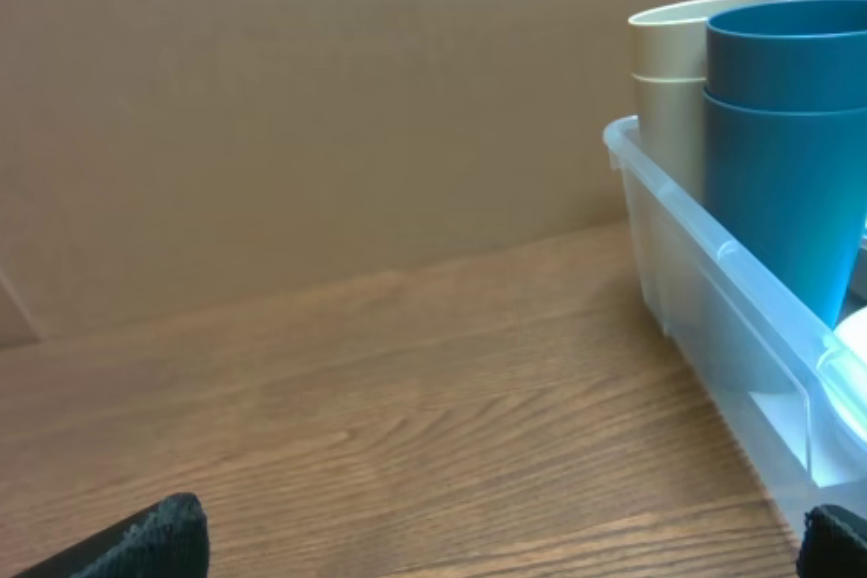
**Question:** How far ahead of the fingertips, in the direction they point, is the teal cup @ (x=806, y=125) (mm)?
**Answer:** 193 millimeters.

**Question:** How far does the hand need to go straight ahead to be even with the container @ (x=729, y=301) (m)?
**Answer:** 0.153 meters.

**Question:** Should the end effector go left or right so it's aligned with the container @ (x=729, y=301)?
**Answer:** Right.

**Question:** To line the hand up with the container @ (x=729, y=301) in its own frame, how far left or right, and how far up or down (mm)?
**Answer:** 91 millimeters right, 33 millimeters down.

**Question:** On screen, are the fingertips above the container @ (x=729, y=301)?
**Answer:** No.

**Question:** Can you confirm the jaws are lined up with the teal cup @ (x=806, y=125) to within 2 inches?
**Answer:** No.

